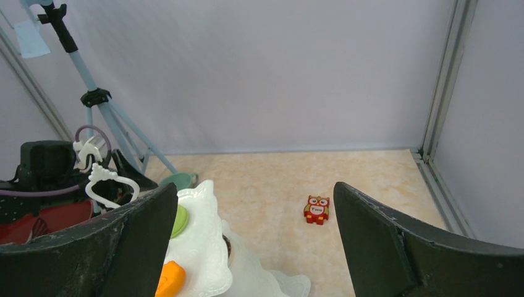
If a scanner moves across this frame right to left, which of the small red owl toy at [317, 207] or the teal mug at [184, 179] gets scanned earlier?
=> the small red owl toy
After a quarter turn clockwise, is the small red owl toy at [317, 207] below or above the teal mug at [184, 179]?
=> below
